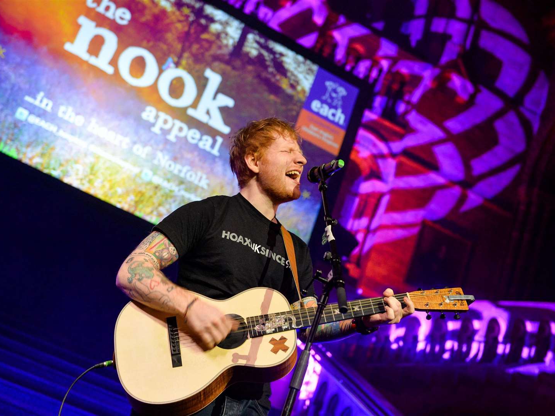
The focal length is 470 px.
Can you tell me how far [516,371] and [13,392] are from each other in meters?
5.61

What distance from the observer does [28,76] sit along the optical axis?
4.92 metres

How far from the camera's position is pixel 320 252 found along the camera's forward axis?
19.4ft

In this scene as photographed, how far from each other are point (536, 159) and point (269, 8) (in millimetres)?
7280

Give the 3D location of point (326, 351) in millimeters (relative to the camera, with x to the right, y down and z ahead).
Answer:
(468, 1376, 4543)

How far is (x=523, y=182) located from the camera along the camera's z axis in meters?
11.5

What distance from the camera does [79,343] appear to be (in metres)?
4.97

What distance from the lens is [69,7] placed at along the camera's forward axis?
203 inches

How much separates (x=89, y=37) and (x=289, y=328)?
438 centimetres

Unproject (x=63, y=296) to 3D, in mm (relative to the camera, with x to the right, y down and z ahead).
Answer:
(-2338, 968, 5089)

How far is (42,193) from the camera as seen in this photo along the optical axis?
5173 mm

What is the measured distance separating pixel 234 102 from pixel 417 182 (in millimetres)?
6711

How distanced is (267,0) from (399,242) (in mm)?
5945

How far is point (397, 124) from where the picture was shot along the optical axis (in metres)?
10.8

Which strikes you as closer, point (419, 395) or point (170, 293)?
point (170, 293)

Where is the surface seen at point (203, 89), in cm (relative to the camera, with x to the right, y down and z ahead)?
(-88, -140, 558)

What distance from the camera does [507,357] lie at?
19.9ft

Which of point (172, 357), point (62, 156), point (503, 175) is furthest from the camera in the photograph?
point (503, 175)

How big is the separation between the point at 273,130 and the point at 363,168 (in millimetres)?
7895

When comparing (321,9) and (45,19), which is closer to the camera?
(45,19)

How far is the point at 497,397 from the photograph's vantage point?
5.82 m

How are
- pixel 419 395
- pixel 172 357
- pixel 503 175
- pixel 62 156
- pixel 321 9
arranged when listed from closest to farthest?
1. pixel 172 357
2. pixel 62 156
3. pixel 419 395
4. pixel 321 9
5. pixel 503 175

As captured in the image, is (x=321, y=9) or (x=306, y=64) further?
(x=321, y=9)
